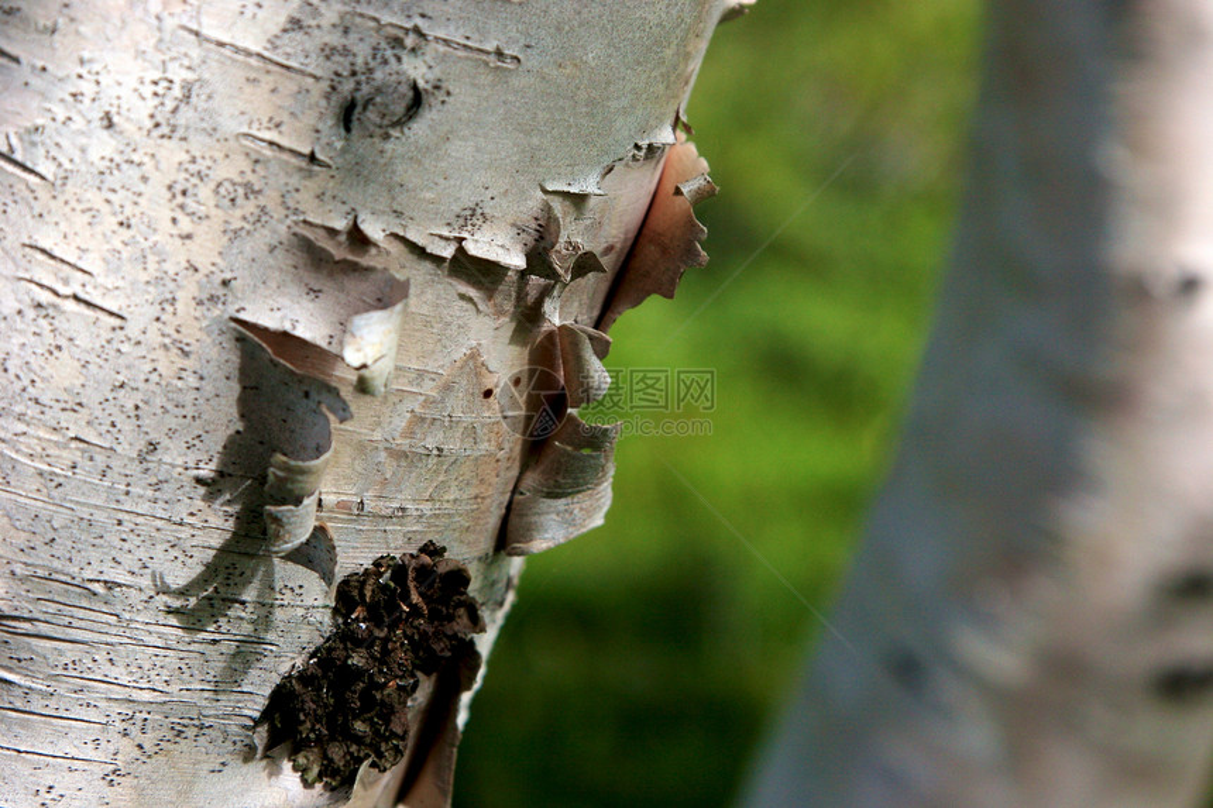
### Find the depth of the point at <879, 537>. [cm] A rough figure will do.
25 cm

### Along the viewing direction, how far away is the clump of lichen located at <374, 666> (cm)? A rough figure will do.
34 cm

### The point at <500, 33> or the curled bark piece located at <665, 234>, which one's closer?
the point at <500, 33>

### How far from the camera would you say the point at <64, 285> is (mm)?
293 mm

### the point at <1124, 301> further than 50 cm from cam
no

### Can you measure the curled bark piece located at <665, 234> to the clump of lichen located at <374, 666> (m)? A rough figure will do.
0.12 m

